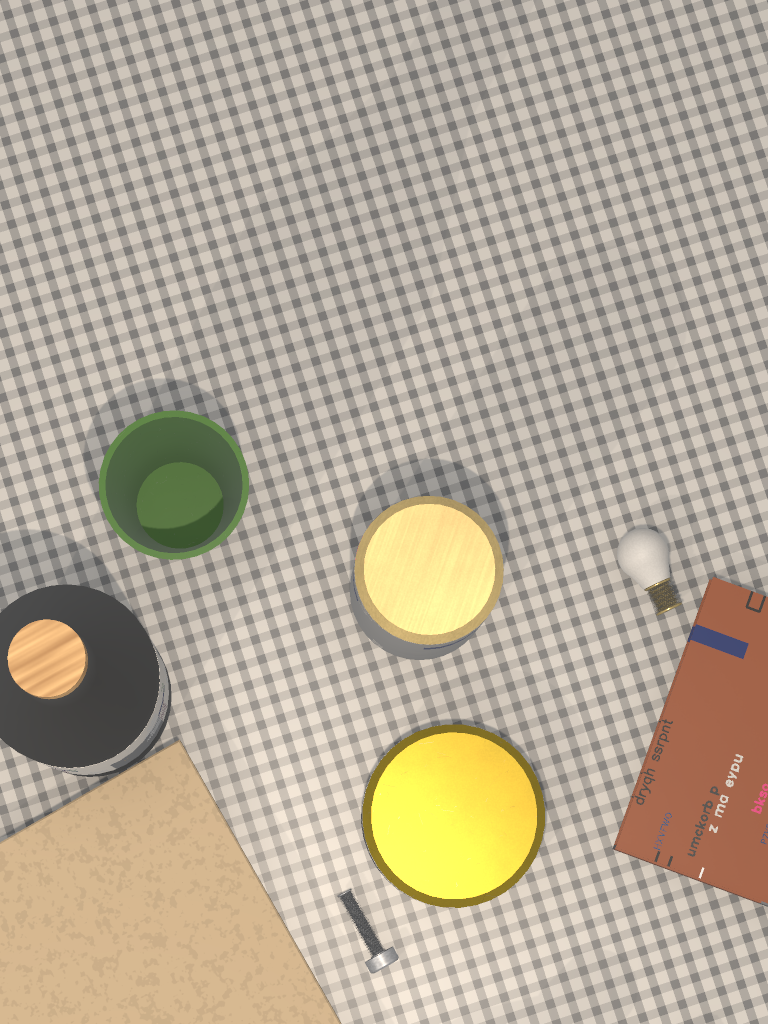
**Question:** The point at (54, 1007) is how far from the camera? [centimeters] Round it. Spell it out.
**Answer:** one hundred fifty-eight centimetres

**Question:** How far back from the lens is the bolt near (369, 936)? [centimeters] Round it. Spell it out.
**Answer:** one hundred sixty centimetres

**Question:** Looking at this photo, what's the depth of the can near (453, 816)? [centimeters] Round it. Spell it out.
**Answer:** one hundred fifty-eight centimetres

**Question:** How far is the bolt near (369, 936) to the cup near (173, 485)? [centimeters] Round it. Spell it out.
**Answer:** twenty-three centimetres

**Question:** How far is the point at (54, 1007) located from the can near (453, 816)? [centimeters] Round it. Spell it out.
**Answer:** twenty centimetres

**Question:** Give the depth of the cup near (173, 485) relative to the camera. [centimeters] Round it. Spell it out.
**Answer:** one hundred sixty-three centimetres

